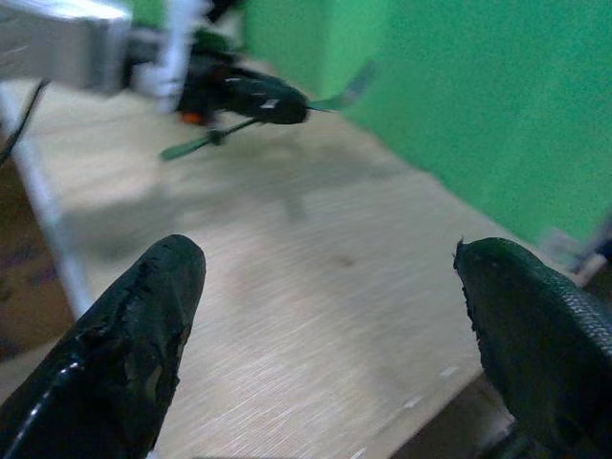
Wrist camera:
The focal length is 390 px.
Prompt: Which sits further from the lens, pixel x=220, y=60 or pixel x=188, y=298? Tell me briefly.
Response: pixel x=220, y=60

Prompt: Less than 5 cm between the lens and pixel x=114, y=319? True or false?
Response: false

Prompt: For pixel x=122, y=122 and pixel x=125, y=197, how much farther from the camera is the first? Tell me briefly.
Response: Depth difference is 7.8 cm.

